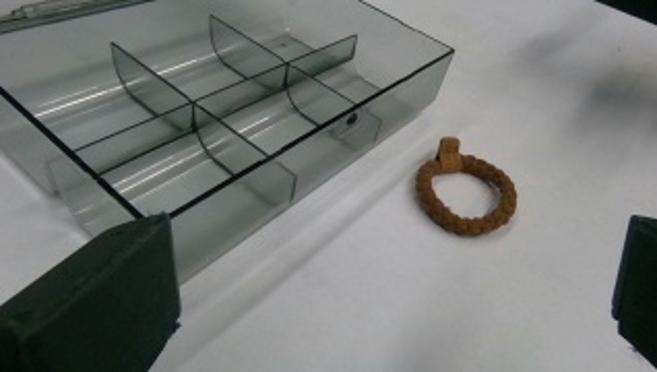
The z-distance from the camera to the surface at (257, 325) is 15.7 cm.
The photo places the surface at (54, 203) at a depth of 17.9 cm.
The straight-line distance between the surface at (257, 325) and the surface at (463, 172) is 13.7 cm.
The distance separating the surface at (554, 174) and the surface at (290, 112) is roughly 15.3 cm.
